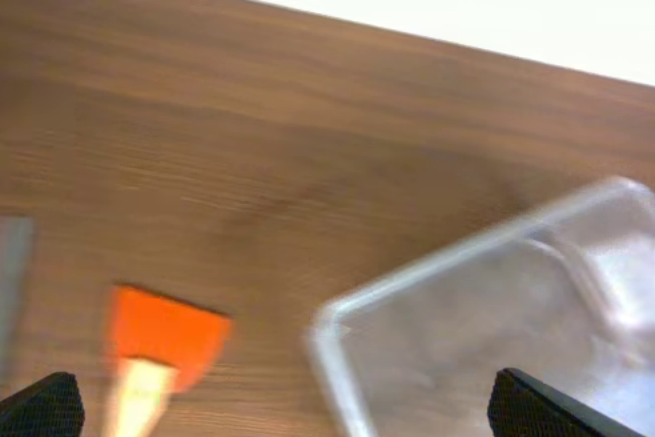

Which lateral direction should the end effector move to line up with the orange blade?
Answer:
left
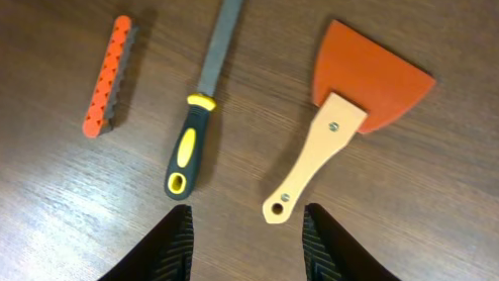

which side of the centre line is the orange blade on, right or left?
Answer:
right
